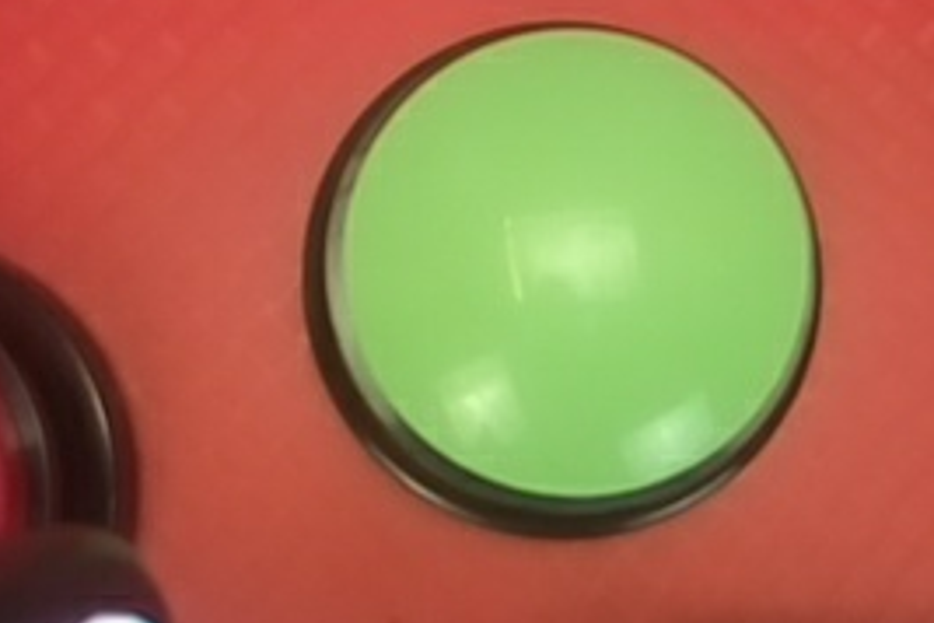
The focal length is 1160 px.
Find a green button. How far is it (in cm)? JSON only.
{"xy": [561, 229], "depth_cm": 17.2}
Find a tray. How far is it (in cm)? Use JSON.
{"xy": [85, 50], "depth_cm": 20.1}
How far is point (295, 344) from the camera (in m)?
0.20
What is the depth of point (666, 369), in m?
0.17
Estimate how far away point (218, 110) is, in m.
0.20
